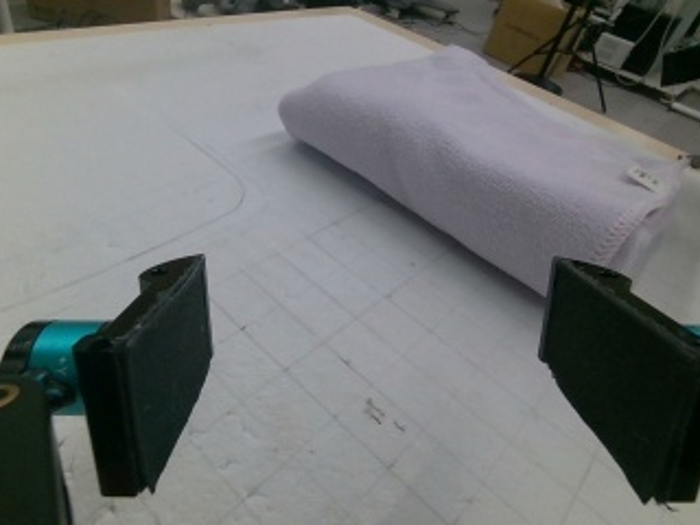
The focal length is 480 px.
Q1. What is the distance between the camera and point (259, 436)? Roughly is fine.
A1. 15 cm

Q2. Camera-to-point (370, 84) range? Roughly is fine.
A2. 27 cm

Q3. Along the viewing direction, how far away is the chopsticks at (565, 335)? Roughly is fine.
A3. Chopsticks not found

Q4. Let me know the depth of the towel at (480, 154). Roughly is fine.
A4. 22 cm

